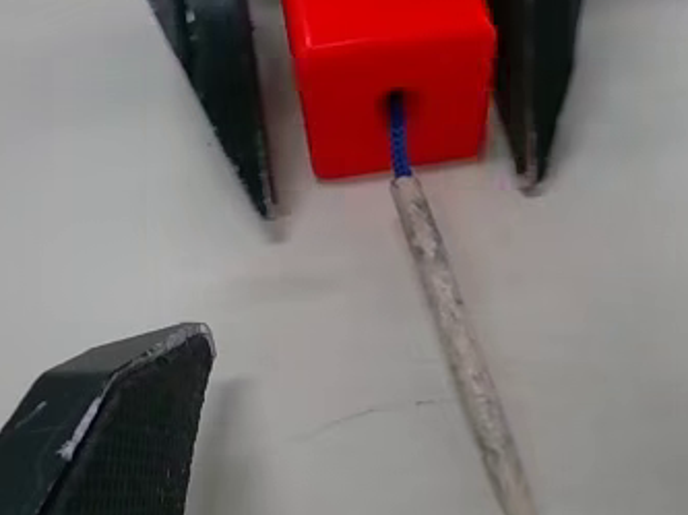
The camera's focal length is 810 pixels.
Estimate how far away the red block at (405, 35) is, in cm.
11.3
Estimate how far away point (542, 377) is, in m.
0.116
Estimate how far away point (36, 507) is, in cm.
6.0
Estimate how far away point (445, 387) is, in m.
0.115
